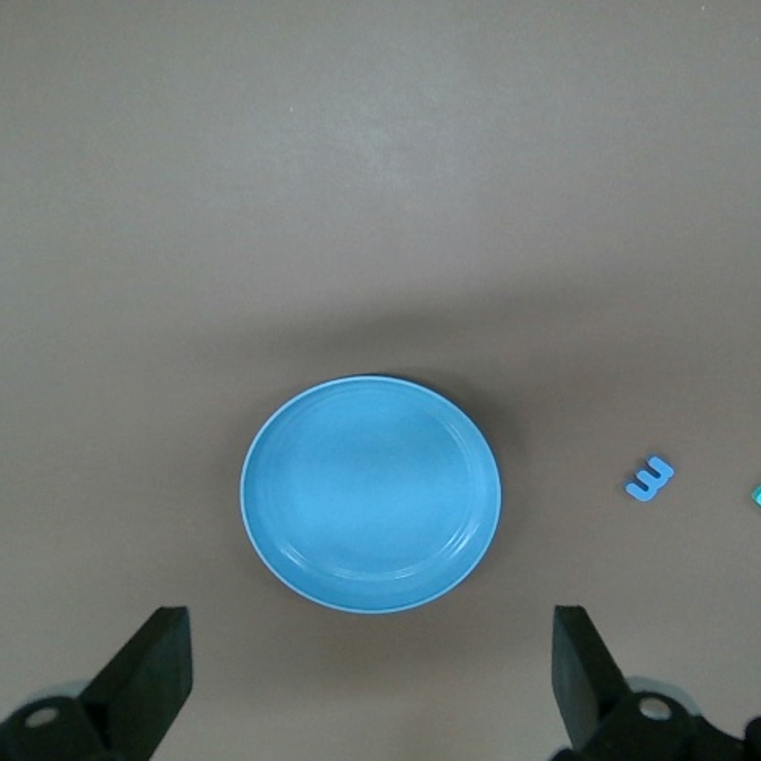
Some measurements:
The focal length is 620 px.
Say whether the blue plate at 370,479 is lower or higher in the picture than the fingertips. higher
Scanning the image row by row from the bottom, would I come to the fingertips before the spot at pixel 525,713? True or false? false
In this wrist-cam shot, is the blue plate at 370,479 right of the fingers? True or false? false
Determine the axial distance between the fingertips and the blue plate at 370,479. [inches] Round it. 12 inches
